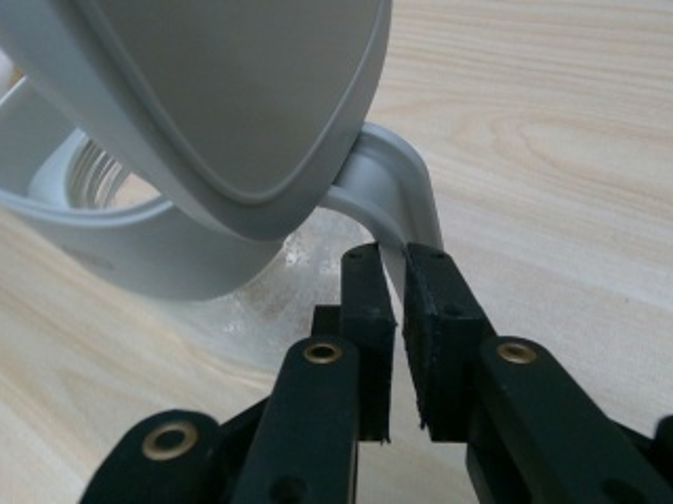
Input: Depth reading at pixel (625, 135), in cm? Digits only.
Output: 19.8
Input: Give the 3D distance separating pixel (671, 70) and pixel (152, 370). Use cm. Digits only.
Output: 27.3
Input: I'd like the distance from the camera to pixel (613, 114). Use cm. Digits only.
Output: 20.5
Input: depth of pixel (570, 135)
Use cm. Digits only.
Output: 20.4
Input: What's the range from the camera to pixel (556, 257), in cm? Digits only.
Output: 17.5
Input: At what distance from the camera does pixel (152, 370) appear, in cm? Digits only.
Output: 19.0
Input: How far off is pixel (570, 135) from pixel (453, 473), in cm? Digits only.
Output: 15.5
